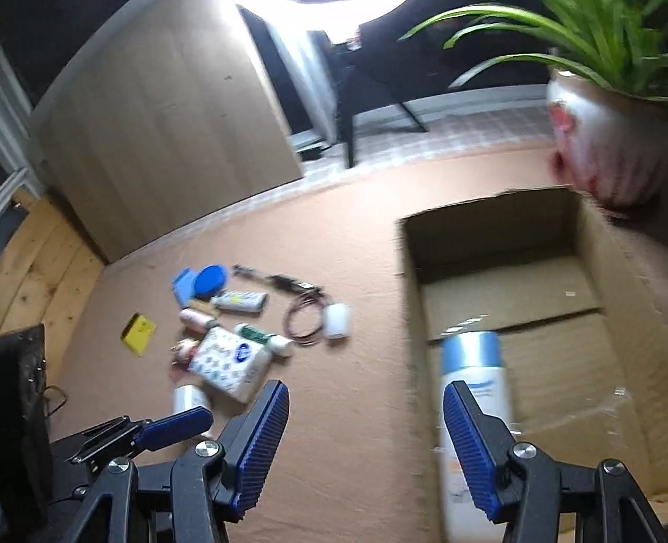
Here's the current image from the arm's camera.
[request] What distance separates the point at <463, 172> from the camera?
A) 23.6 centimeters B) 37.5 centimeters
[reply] B)
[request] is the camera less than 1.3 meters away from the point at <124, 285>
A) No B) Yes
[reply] B)
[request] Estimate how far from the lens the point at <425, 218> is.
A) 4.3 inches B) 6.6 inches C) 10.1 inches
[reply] C)
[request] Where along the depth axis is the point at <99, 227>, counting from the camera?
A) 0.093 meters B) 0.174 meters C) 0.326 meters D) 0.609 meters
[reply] D)
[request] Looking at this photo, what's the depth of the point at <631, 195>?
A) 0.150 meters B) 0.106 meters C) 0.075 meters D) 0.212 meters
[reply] D)
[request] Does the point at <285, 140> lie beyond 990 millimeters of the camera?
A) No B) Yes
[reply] A)
